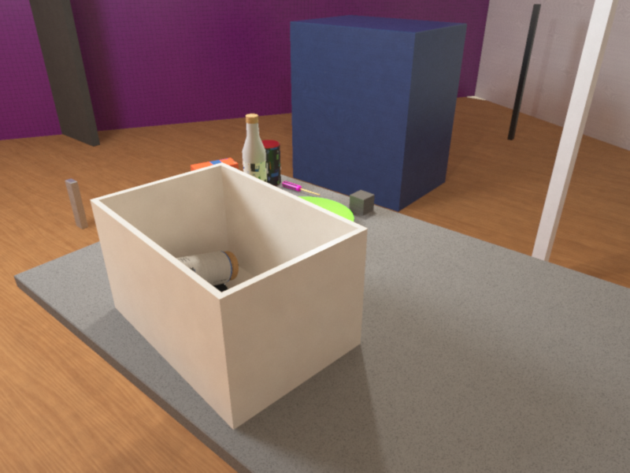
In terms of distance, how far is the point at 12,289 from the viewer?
2.20 m

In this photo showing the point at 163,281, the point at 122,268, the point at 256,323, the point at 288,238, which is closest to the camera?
the point at 256,323

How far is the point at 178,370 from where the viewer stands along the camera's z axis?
774 mm

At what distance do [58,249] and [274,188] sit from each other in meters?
2.06

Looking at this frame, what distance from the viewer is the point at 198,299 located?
62.1cm

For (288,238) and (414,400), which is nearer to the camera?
(414,400)

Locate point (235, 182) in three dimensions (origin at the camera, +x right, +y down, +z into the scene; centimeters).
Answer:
(-15.1, -10.3, 94.5)

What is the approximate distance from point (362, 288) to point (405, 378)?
15.4 cm

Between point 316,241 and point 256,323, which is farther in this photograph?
point 316,241

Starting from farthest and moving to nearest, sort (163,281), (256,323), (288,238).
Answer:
(288,238)
(163,281)
(256,323)

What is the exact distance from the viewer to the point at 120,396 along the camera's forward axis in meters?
1.66

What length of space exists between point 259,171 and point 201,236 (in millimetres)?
347

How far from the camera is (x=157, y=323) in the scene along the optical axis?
30.37 inches

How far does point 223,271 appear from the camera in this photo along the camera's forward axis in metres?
0.94

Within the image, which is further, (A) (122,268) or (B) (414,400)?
(A) (122,268)

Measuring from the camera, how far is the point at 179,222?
94.5 centimetres

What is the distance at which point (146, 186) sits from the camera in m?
0.87

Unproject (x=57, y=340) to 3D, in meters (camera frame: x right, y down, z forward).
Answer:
(-0.990, 0.399, 1.906)

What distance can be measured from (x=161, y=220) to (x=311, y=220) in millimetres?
298

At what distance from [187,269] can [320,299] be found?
0.646 feet

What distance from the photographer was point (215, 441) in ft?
2.19

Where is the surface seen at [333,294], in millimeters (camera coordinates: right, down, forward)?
(27, 86, 733)

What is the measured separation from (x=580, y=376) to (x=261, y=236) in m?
0.58
